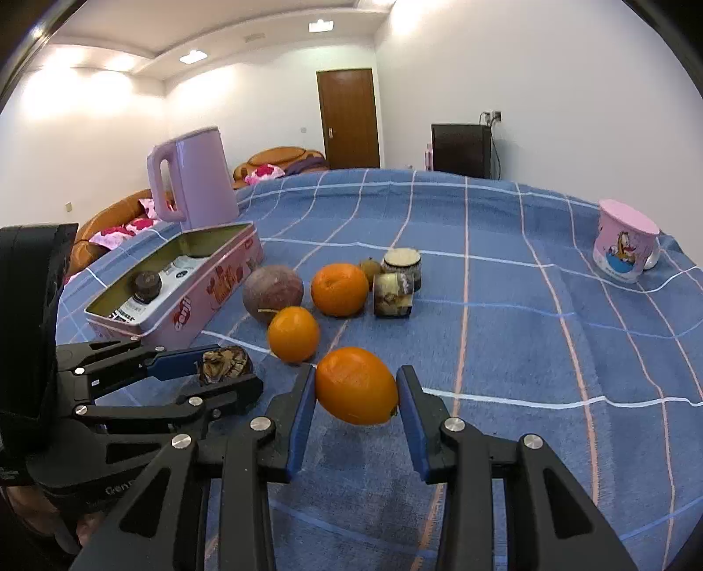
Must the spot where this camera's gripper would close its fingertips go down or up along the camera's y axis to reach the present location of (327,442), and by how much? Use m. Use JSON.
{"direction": "down", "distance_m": 0.038}

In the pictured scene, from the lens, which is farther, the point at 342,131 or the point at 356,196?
the point at 342,131

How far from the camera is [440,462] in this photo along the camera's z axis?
0.06 m

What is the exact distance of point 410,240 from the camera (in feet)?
1.09

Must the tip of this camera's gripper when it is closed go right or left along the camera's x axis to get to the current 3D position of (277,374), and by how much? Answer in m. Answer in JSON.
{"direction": "left", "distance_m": 0.053}

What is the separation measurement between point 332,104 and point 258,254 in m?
4.39

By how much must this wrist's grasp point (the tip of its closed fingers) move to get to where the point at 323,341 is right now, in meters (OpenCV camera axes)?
(-0.024, -0.008, 0.068)

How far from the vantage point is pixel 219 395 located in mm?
125

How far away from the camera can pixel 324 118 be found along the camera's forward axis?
11.629 feet

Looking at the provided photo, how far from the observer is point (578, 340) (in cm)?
15.4

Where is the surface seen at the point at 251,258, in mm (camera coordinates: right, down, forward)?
(-121, -53, 301)

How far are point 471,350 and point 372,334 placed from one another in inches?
2.83

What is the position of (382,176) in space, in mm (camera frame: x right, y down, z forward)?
(50, -222, 437)

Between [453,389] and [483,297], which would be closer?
[453,389]

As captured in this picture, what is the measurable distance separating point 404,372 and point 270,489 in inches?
3.57

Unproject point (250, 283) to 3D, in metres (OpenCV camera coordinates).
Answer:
(-0.079, -0.015, 0.195)

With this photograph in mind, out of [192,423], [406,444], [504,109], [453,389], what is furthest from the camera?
[504,109]

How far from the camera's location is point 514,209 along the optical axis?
0.34m

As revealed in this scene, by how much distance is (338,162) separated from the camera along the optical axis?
4.00 meters

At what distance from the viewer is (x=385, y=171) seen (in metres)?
0.44

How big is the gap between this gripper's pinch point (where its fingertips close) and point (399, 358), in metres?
0.05

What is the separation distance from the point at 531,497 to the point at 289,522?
0.347 feet

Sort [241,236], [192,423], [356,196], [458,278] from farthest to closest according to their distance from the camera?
[356,196] > [241,236] > [458,278] > [192,423]

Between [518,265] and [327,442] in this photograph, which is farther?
[518,265]

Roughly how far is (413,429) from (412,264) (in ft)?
0.54

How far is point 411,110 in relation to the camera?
2457mm

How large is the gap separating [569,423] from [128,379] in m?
0.27
